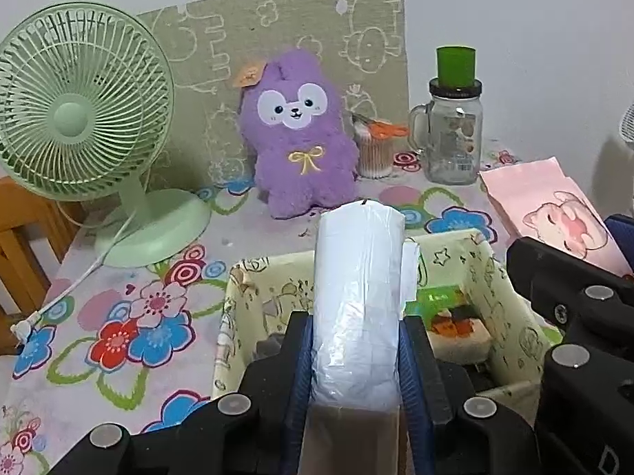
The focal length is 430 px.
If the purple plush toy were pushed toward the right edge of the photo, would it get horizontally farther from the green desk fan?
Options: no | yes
yes
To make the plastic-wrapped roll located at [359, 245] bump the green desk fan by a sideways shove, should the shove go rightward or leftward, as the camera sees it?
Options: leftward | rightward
leftward
